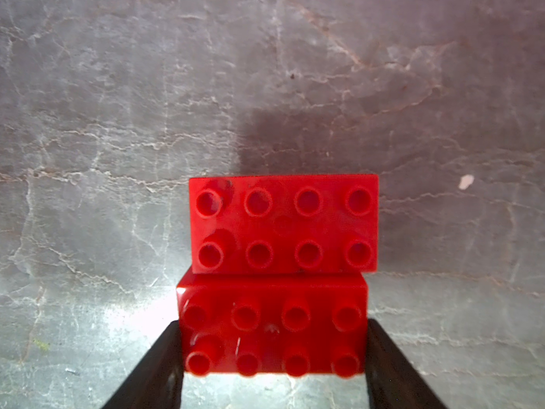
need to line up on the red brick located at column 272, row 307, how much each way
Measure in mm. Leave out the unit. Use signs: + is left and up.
1, 18
